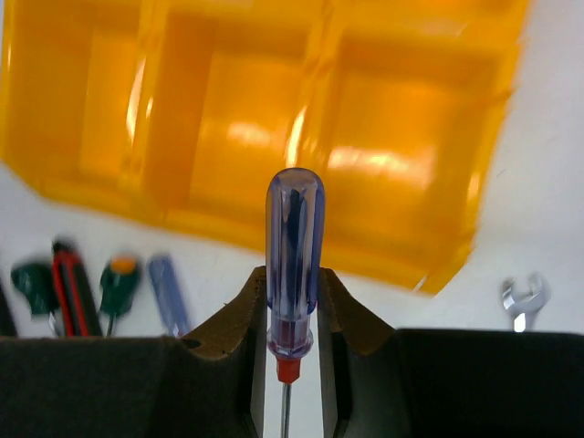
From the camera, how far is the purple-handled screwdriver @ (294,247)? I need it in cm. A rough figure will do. 11
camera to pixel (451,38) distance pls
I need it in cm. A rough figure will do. 22
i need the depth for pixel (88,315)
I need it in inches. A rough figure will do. 14
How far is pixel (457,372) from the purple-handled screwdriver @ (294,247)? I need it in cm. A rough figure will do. 8
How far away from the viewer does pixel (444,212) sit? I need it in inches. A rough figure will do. 10
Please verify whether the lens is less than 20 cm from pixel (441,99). no
